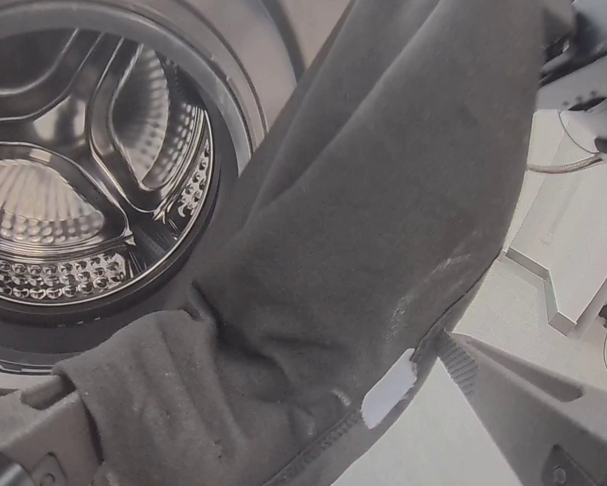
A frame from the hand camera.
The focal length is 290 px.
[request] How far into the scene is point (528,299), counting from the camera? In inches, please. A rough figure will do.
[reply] Depth: 64in.
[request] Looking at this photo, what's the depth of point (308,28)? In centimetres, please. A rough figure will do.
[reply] Close to 20cm.
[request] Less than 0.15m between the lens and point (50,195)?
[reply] No
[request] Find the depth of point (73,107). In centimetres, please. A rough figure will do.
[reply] Point (73,107) sits about 32cm away.
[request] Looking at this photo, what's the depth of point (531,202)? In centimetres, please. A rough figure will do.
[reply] Point (531,202) sits about 192cm away.
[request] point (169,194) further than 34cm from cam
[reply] Yes
